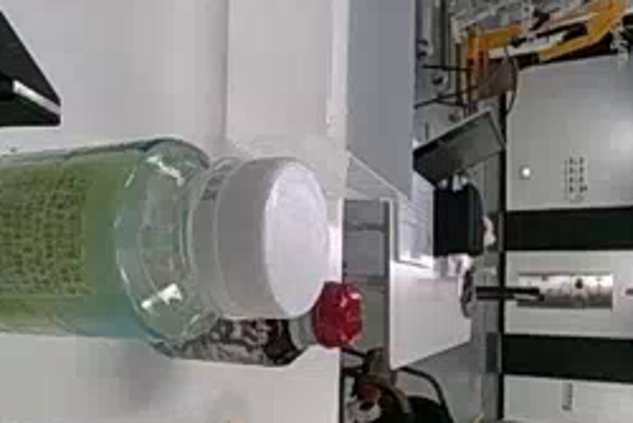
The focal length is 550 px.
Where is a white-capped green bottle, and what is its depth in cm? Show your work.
Position in the image: (13, 241)
Opposite edges: (87, 148), (87, 335)
Apparent size = 335 - 148 = 187 px
Actual size ≈ 4.9 cm
Distance from the camera = focal length × actual size / apparent size = 550 × 4.9 / 187 = 14.4 cm
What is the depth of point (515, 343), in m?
6.74
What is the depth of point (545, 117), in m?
6.64
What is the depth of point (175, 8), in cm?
38.6
